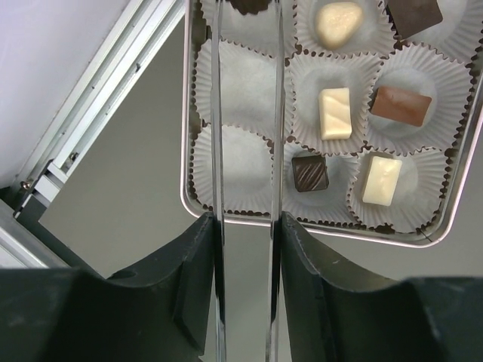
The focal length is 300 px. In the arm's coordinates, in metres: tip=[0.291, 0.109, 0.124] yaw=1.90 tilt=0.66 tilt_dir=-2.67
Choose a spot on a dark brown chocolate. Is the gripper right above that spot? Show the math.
Dark brown chocolate: at (311, 177)
Where the gripper would land: (261, 179)
Gap right in the image ≈ 0.039 m
Gap up in the image ≈ 0.004 m
Image right, in the arm's axes = (cos(yaw), sin(yaw)) = (cos(1.90), sin(1.90)) = (-0.323, 0.946)
Image up, in the arm's axes = (-sin(yaw), cos(yaw)) = (-0.946, -0.323)
Move = gap right × image right + gap up × image up = 0.039 × (-0.323, 0.946) + 0.004 × (-0.946, -0.323) = (-0.016, 0.036) m
New position = tip + move = (0.291, 0.109) + (-0.016, 0.036) = (0.275, 0.145) m
Distance to move = √((-0.016)² + 0.036²) = 0.039 m
Lined up (within 0.02 m)? 0.039 ≥ 0.02, so no
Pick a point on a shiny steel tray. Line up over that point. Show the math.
Shiny steel tray: at (197, 32)
Where the gripper would land: (261, 179)
Gap right in the image ≈ -0.043 m
Gap up in the image ≈ 0.108 m
Image right, in the arm's axes = (cos(yaw), sin(yaw)) = (cos(1.90), sin(1.90)) = (-0.323, 0.946)
Image up, in the arm's axes = (-sin(yaw), cos(yaw)) = (-0.946, -0.323)
Move = gap right × image right + gap up × image up = -0.043 × (-0.323, 0.946) + 0.108 × (-0.946, -0.323) = (-0.088, -0.076) m
New position = tip + move = (0.291, 0.109) + (-0.088, -0.076) = (0.203, 0.033) m
Distance to move = √((-0.088)² + (-0.076)²) = 0.116 m
Lined up before the move (within 0.02 m)? 0.116 ≥ 0.02, so no
